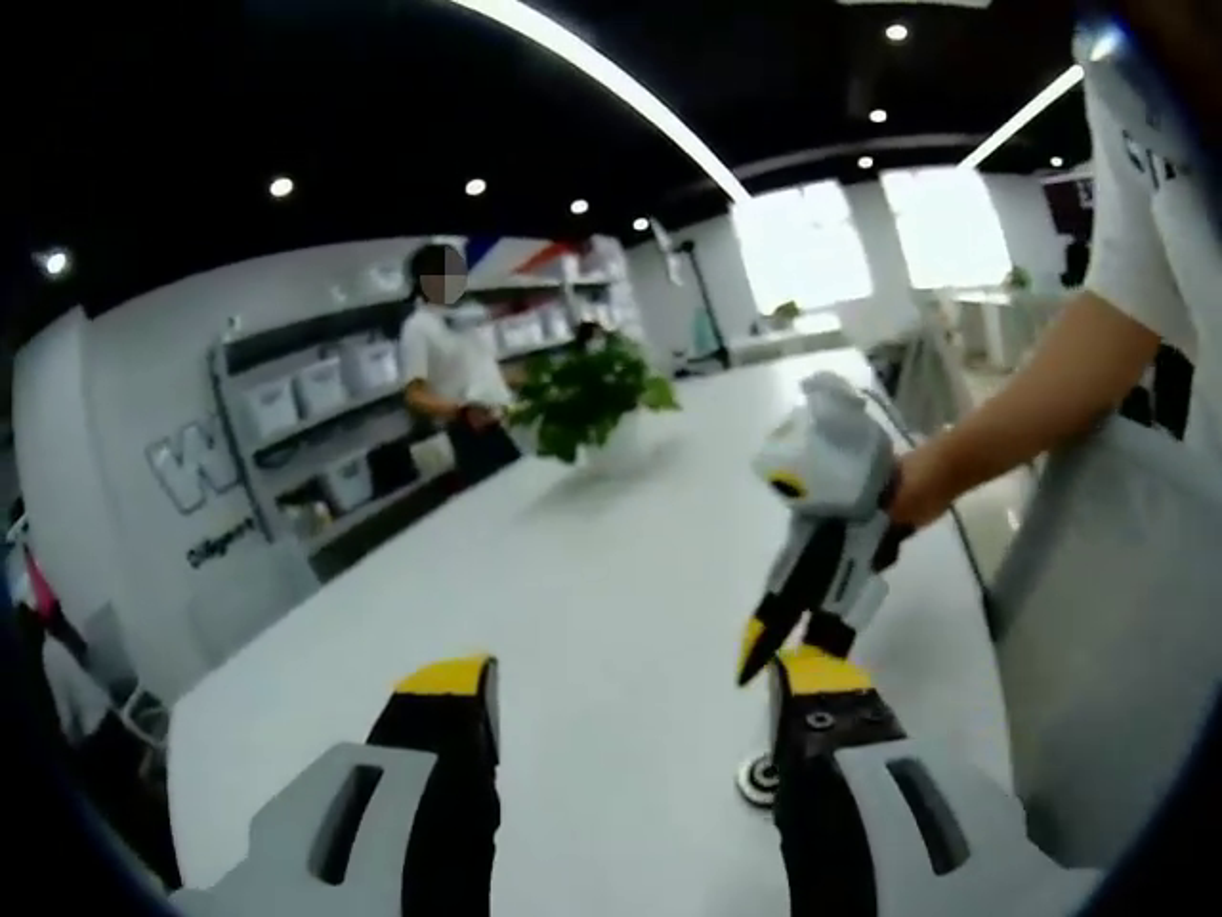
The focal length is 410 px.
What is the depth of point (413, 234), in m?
2.55
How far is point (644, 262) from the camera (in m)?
4.83
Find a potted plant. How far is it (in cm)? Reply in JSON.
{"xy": [594, 392], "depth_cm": 78.6}
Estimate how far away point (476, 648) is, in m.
0.43
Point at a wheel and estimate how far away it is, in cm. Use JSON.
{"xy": [758, 776], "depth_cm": 18.4}
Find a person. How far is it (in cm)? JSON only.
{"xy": [449, 365], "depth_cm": 147.1}
